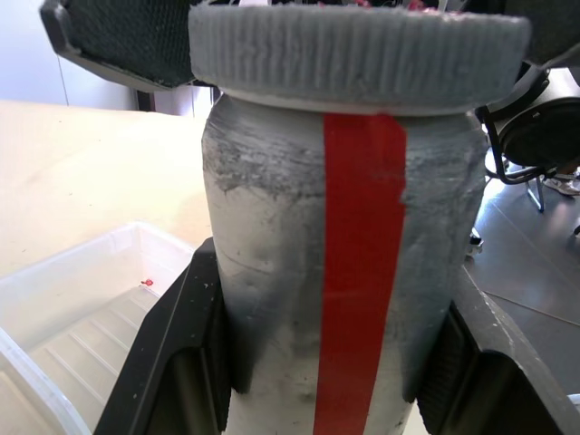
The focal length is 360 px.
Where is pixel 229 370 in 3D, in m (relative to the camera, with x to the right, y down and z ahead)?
(-0.012, 0.031, 0.072)

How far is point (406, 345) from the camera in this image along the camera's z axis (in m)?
0.060

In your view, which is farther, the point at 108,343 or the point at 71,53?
the point at 108,343

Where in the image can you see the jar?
[344, 273]

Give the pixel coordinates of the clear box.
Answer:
(82, 317)

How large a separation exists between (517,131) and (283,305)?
29.3 cm

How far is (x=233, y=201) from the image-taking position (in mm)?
56

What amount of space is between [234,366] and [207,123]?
0.047 m

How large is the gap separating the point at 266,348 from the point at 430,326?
0.028m

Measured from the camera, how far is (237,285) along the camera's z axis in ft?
0.198

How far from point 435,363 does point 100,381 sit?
0.607 feet

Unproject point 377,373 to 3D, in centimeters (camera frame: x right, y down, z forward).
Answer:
(1.5, 2.7, 6.2)

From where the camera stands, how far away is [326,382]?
61 mm

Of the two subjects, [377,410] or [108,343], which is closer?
[377,410]

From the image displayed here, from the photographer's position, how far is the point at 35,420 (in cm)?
16.5

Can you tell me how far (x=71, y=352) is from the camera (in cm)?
20.0

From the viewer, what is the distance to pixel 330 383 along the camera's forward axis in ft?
0.202

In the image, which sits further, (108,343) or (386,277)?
(108,343)

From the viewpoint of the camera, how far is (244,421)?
75 millimetres
